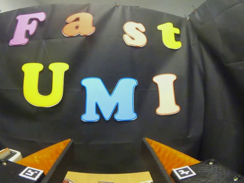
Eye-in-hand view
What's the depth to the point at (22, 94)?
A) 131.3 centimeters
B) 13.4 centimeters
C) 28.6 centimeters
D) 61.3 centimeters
D)
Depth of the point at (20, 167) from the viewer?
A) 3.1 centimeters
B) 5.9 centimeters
B)
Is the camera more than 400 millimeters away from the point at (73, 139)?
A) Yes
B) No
A)
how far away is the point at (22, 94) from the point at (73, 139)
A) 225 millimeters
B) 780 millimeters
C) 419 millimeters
C)
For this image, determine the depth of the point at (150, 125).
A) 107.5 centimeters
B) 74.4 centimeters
B)
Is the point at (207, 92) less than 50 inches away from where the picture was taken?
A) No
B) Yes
B)
